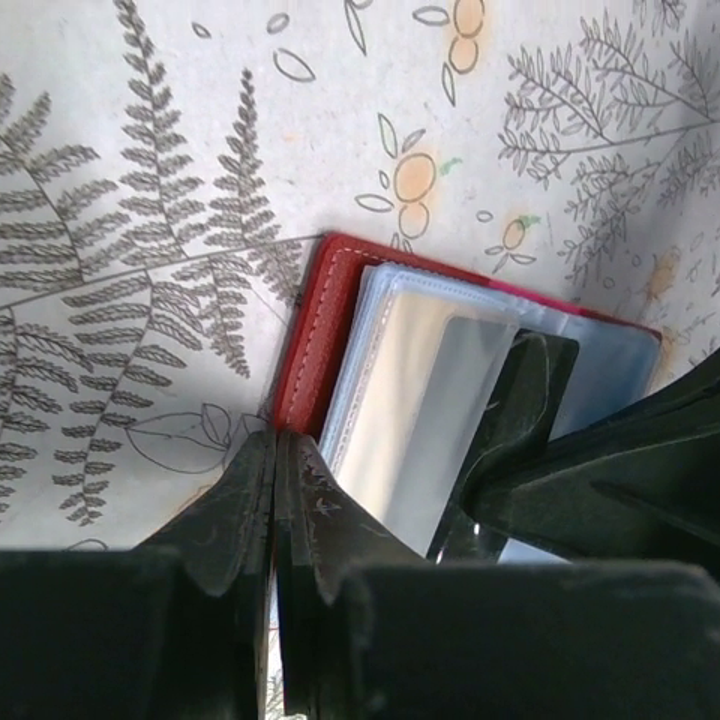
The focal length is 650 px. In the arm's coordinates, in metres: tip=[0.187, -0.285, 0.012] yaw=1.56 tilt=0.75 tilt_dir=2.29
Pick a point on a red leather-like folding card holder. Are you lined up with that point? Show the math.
Red leather-like folding card holder: at (311, 338)
Where the gripper would land if lowered straight down: (269, 440)
Error right in the picture ≈ 0.009 m
Error up in the picture ≈ 0.024 m
Picture right, in the arm's axes = (cos(yaw), sin(yaw)) = (cos(1.56), sin(1.56)) = (0.011, 1.000)
Picture up, in the arm's axes = (-sin(yaw), cos(yaw)) = (-1.000, 0.011)
Move = error right · picture right + error up · picture up = 0.009 · (0.011, 1.000) + 0.024 · (-1.000, 0.011) = (-0.024, 0.009) m
Target = tip + move = (0.187, -0.285) + (-0.024, 0.009) = (0.163, -0.276) m
Distance to move = √((-0.024)² + 0.009²) = 0.026 m
Lined up (within 0.02 m)? 0.026 ≥ 0.02, so no
